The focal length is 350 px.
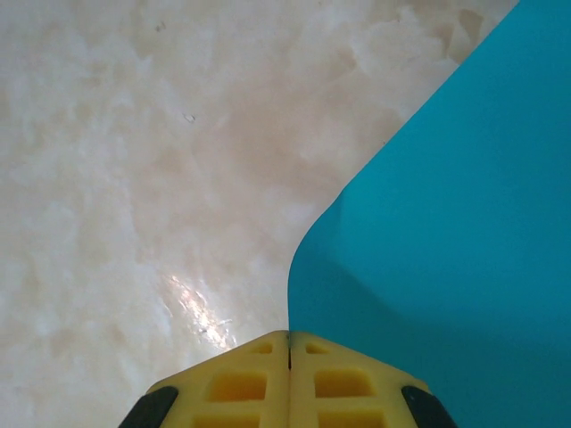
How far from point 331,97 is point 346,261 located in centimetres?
6.8

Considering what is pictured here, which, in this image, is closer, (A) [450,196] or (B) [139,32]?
(A) [450,196]

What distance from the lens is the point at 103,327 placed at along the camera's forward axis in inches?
5.94

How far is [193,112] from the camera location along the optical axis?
0.527 feet

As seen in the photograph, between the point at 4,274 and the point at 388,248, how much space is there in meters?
0.18

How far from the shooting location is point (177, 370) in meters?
0.14

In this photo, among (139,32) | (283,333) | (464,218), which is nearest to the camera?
(283,333)

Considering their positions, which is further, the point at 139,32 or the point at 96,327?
the point at 139,32

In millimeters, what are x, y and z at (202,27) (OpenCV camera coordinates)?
(-40, -93, 170)

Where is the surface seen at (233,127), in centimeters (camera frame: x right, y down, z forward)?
(-2.3, -3.9, 15.3)

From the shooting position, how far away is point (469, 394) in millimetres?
100

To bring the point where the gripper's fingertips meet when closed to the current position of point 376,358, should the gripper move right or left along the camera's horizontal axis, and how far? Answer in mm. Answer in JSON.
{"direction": "right", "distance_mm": 28}

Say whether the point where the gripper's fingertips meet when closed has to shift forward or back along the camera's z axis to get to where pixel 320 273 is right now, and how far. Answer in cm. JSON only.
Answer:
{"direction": "forward", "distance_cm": 2.6}

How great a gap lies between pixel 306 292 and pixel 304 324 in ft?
0.04

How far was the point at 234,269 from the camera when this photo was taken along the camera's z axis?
0.14m

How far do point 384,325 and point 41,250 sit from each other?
0.16 metres

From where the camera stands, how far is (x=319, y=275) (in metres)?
0.12

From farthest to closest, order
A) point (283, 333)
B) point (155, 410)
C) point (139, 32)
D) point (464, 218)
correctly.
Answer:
1. point (139, 32)
2. point (464, 218)
3. point (283, 333)
4. point (155, 410)

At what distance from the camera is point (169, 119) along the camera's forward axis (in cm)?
16.4

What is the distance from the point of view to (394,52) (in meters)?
0.14

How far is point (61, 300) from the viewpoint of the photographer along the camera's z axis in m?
0.16

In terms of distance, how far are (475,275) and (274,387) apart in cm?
7.4

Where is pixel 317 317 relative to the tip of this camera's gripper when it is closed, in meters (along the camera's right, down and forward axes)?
(0.010, -0.002, 0.022)

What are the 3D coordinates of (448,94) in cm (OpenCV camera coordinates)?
(5.7, -4.3, 12.2)

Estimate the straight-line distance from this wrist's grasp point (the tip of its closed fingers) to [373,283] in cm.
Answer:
3.7

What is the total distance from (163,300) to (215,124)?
0.08 m
